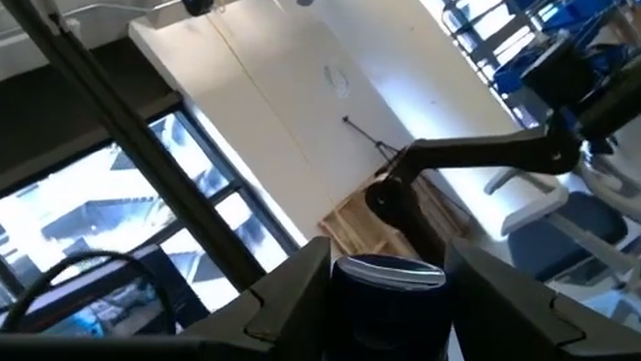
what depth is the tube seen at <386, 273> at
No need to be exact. Maybe 0.1 m.
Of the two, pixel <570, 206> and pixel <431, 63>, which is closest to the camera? Pixel <570, 206> is the nearer one.
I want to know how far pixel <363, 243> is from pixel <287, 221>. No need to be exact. It's about 0.7 m.
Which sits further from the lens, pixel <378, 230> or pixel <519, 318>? That's pixel <378, 230>.
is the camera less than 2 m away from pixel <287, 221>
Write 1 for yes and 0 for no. 0
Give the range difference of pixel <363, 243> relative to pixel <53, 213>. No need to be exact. by 0.6 m
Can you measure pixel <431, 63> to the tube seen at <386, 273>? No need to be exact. 3.3 m or so.
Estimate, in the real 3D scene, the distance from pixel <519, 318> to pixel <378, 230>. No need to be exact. Around 3.7 m, point to point.
